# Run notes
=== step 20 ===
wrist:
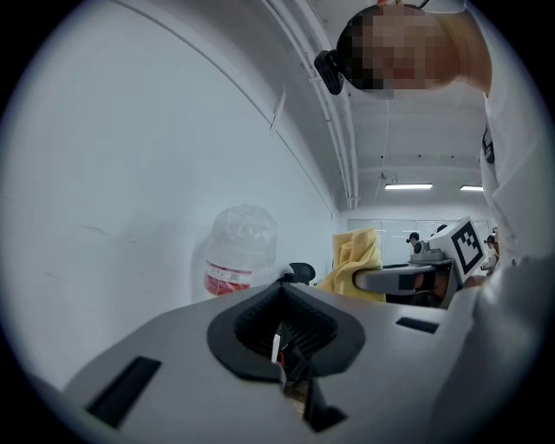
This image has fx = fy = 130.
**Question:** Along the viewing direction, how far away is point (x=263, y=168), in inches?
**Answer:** 30.9

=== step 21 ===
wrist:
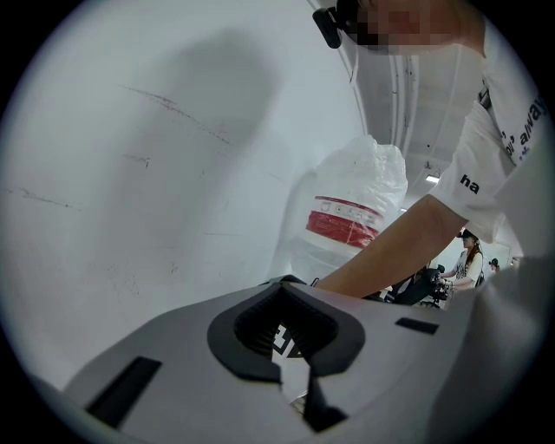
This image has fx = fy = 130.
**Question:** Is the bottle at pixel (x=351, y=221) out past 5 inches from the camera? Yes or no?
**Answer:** Yes.

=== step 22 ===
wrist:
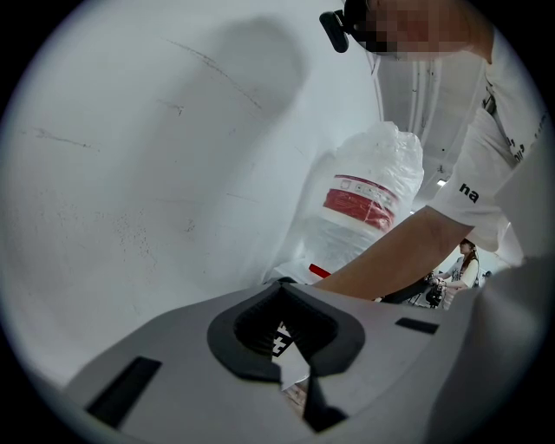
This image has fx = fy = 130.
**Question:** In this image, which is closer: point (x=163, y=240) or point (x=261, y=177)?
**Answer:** point (x=163, y=240)

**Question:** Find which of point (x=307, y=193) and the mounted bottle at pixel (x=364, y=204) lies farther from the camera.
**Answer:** point (x=307, y=193)

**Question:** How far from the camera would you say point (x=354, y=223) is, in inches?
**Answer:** 10.5

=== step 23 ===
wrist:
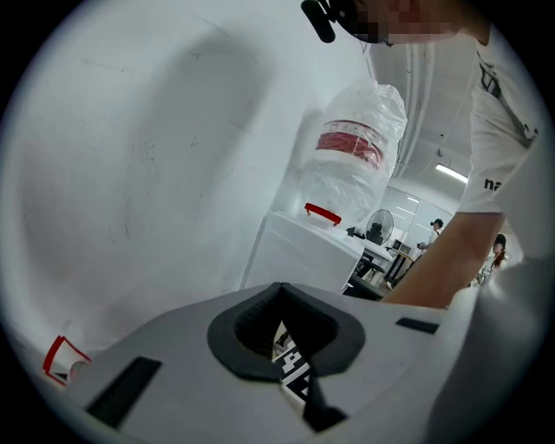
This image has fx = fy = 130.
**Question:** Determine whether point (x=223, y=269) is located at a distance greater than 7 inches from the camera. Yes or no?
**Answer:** Yes.

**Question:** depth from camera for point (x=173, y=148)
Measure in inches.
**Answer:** 6.5

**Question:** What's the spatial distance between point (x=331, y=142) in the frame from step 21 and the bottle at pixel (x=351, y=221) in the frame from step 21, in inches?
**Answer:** 16.1

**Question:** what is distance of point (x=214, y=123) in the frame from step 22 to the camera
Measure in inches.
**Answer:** 5.8

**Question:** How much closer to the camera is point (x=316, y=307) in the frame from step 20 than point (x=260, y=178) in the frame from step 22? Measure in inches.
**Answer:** 6.7

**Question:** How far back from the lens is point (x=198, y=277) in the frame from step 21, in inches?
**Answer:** 8.3

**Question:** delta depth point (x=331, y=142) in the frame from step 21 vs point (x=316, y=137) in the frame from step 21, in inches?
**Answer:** 3.7

